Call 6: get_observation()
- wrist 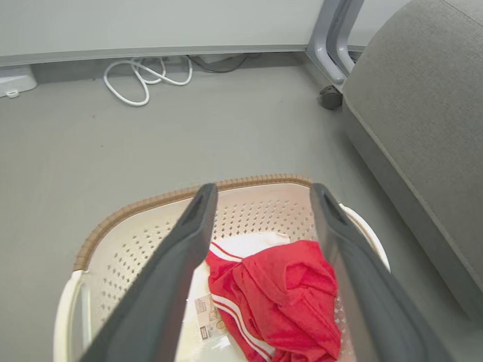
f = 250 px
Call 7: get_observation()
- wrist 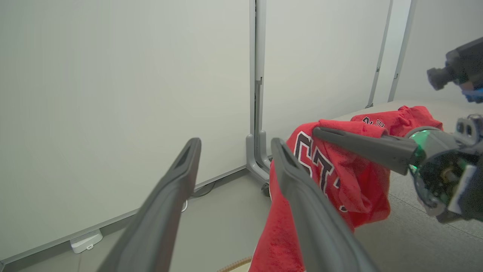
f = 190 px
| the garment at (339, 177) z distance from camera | 16.2 centimetres. |
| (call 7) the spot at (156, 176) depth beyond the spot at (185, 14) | 11.2 centimetres. |
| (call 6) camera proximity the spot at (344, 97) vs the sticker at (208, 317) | The sticker at (208, 317). |
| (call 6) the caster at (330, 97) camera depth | 61.0 centimetres. |
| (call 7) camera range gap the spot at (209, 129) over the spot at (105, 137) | 19.3 centimetres. |
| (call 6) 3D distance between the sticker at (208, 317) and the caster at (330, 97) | 55.6 centimetres. |
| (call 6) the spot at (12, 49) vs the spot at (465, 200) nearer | The spot at (465, 200). |
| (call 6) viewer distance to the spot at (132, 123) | 52.1 centimetres. |
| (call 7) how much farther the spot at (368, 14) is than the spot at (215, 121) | 27.0 centimetres. |
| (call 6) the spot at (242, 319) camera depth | 31.2 centimetres. |
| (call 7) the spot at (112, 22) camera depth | 47.8 centimetres. |
